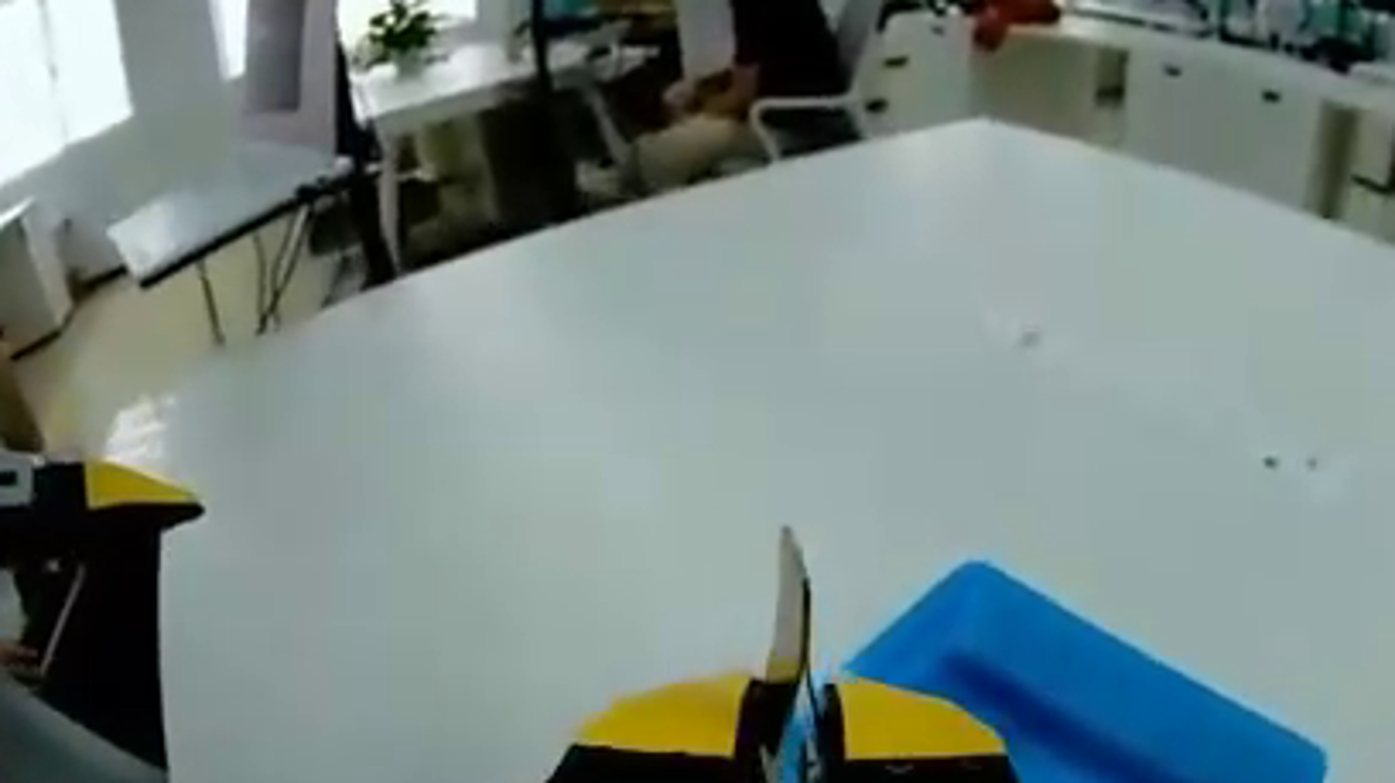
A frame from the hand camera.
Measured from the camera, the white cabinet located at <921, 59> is 125.4 inches away.
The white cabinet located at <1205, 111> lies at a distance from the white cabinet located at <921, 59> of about 55.1 inches.
